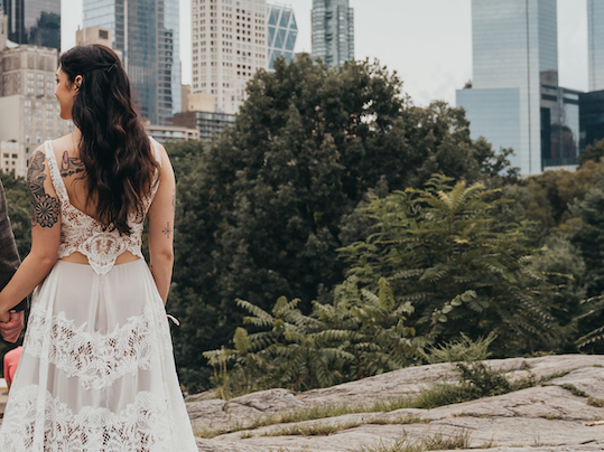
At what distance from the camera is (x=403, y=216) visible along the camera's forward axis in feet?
47.5

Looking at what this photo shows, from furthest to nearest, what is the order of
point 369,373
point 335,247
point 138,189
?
point 335,247 > point 369,373 > point 138,189

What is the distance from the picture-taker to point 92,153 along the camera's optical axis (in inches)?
151

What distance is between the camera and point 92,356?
12.9 ft

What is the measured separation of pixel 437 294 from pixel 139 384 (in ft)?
32.9

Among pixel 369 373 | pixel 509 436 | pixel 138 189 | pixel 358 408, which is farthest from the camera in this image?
pixel 369 373

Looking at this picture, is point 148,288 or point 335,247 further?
point 335,247

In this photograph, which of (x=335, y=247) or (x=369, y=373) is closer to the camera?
(x=369, y=373)

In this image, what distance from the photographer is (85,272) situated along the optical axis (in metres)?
4.00

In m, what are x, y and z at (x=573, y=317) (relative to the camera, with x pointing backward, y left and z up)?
(-19.36, -5.18, -1.76)

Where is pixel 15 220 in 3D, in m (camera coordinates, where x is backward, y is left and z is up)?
(-40.76, 12.21, 0.22)

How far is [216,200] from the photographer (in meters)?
32.4

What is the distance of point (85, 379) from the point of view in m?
3.92

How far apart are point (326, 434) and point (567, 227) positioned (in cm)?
2665

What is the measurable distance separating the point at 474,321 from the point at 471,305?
462mm

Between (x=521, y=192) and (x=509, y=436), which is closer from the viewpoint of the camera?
(x=509, y=436)

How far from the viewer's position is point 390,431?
7756mm

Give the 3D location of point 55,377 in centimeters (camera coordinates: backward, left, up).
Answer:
(-393, 101, -62)

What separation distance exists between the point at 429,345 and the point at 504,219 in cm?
1392

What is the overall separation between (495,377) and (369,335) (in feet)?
10.1

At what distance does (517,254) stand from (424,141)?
15909 millimetres

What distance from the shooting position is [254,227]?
29.3 meters

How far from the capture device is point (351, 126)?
30.7 metres
